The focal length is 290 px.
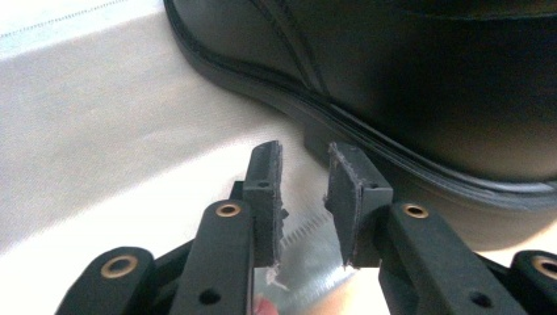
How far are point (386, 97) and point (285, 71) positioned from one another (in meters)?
0.04

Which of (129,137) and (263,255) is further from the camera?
(129,137)

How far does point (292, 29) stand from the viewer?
93 millimetres

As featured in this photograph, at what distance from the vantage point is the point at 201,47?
16.5 cm

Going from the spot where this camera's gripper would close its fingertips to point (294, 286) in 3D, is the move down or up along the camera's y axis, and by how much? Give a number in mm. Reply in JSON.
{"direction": "down", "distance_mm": 44}

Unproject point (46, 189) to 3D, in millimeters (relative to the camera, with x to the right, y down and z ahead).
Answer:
(-111, 15, 135)

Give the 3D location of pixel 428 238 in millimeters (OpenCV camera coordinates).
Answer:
(32, 17, 60)

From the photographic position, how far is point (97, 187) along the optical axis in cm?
13.5

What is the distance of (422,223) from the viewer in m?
0.07

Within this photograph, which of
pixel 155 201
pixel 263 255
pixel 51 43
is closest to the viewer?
pixel 263 255

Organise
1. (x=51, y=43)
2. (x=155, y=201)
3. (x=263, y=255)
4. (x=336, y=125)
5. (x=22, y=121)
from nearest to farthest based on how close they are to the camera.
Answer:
(x=263, y=255) < (x=336, y=125) < (x=155, y=201) < (x=22, y=121) < (x=51, y=43)

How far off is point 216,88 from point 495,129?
5.44 inches

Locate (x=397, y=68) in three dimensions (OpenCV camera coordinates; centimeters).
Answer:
(3.8, -2.8, 9.0)

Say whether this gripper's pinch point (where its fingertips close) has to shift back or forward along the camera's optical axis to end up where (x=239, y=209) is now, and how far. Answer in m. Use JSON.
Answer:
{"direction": "back", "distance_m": 0.043}

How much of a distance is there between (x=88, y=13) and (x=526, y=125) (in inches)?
10.68

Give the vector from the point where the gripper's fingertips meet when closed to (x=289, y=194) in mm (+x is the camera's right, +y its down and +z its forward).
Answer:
(-5, 10, 17)

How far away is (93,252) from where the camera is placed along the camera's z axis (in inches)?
4.71

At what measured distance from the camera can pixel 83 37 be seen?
0.20 metres

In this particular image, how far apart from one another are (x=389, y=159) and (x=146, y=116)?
13.1 cm

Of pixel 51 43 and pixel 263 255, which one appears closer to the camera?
pixel 263 255

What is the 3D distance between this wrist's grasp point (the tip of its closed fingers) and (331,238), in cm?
2.9

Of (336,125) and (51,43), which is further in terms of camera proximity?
(51,43)

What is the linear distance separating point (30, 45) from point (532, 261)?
279 millimetres

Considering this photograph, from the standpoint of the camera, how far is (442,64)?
8.3 centimetres

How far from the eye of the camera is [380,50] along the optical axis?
0.09m

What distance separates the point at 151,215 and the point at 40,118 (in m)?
0.10

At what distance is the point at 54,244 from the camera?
12.1 centimetres
